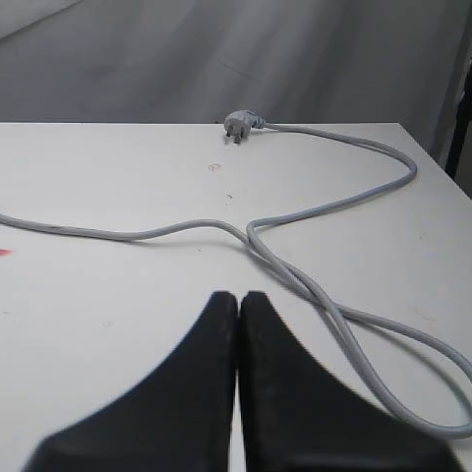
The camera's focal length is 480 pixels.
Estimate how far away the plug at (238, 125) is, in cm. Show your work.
Real size ~ 4.7 cm
Endpoints: (226, 134), (255, 114)
Size in pixels = sqrt((255 - 226)**2 + (134 - 114)**2) = 35 px
Depth = focal length * real size / size in pixels = 480 * 4.7 / 35 = 64.5 cm
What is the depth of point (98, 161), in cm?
56.9
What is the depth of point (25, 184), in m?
0.517
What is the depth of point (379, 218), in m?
0.492
